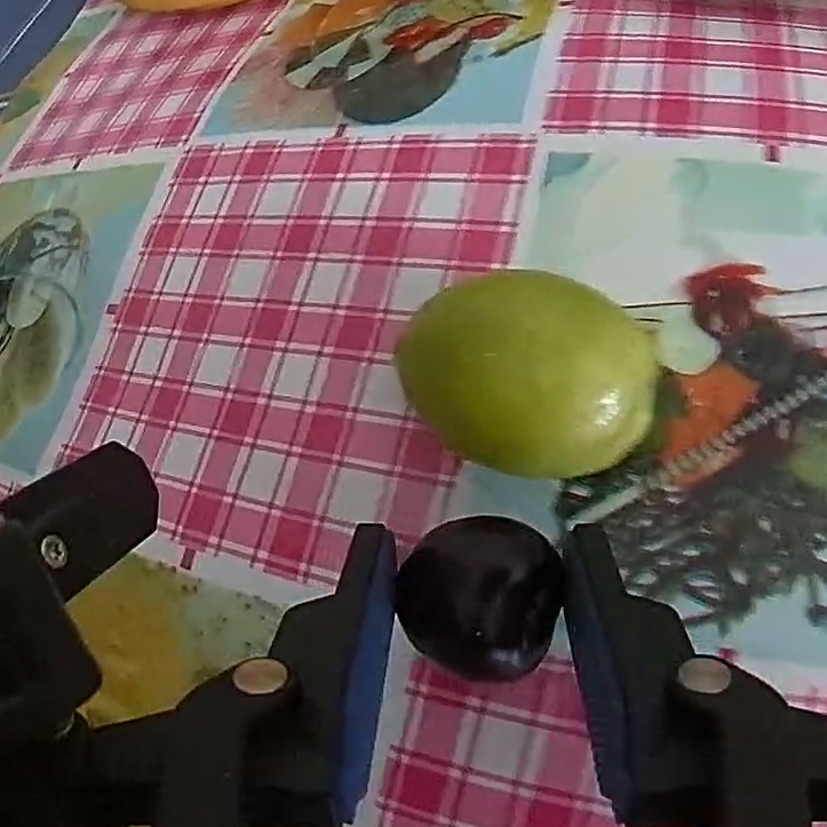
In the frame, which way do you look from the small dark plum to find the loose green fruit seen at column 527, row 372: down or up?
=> up
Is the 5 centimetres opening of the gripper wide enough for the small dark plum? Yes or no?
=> yes
